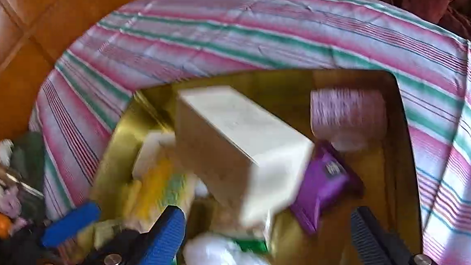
In a per-half count of items, which half's total, left or right, does the purple wrapper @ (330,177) add to?
(1) left (2) right
(2)
For someone behind the camera facing the same way, is the purple wrapper on their left-hand side?
(1) no (2) yes
(1)
